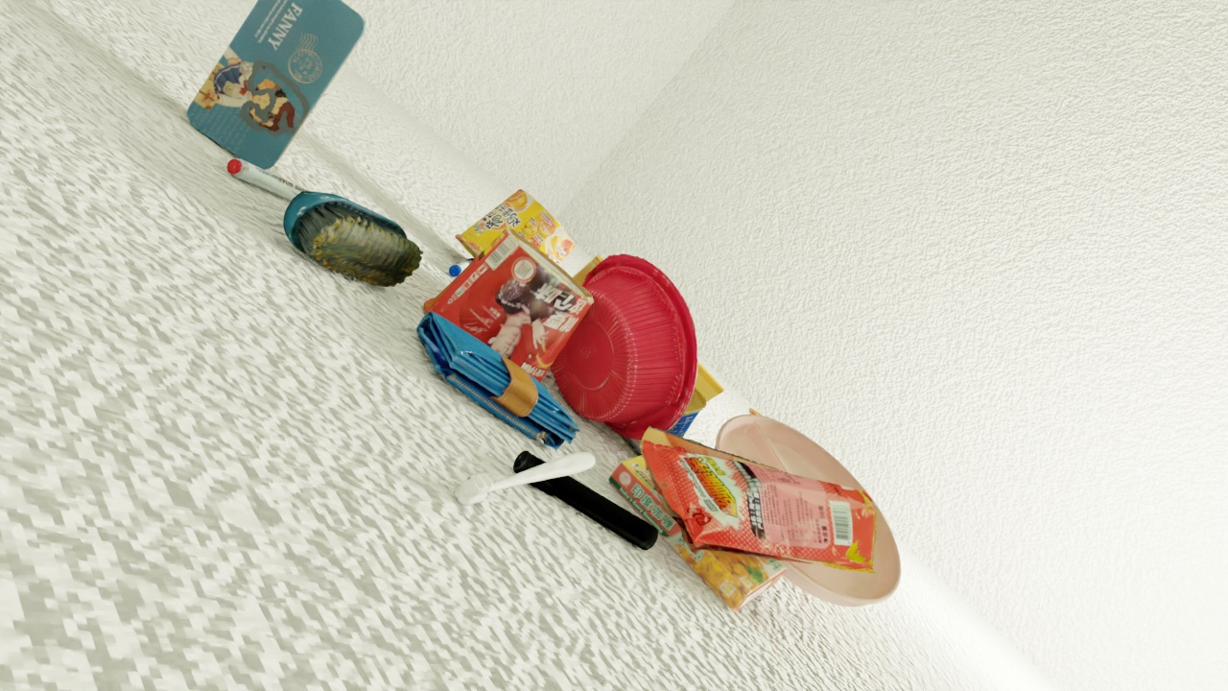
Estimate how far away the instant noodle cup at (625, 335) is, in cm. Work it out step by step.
Opposite edges: (624, 254), (625, 438)
Physical span ≈ 18.8 cm
Span in pixels = √((625 − 624)² + (438 − 254)²) = 184 px
Focal length ≈ 880 px
Distance = focal length × physical span ÷ span in pixels = 880 × 18.8 ÷ 184 = 89.9 cm
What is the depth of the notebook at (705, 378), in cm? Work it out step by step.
Opposite edges: (588, 261), (707, 404)
Physical span ≈ 21.3 cm
Span in pixels = √((707 − 588)² + (404 − 261)²) = 186 px
Distance = focal length × physical span ÷ span in pixels = 880 × 21.3 ÷ 186 = 100.8 cm
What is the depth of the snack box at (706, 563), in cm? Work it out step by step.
Opposite edges: (625, 459), (760, 592)
Physical span ≈ 16.5 cm
Span in pixels = √((760 − 625)² + (592 − 459)²) = 190 px
Distance = focal length × physical span ÷ span in pixels = 880 × 16.5 ÷ 190 = 76.4 cm
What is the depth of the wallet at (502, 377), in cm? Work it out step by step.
Opposite edges: (417, 327), (573, 438)
Physical span ≈ 15.8 cm
Span in pixels = √((573 − 417)² + (438 − 327)²) = 191 px
Distance = focal length × physical span ÷ span in pixels = 880 × 15.8 ÷ 191 = 72.8 cm
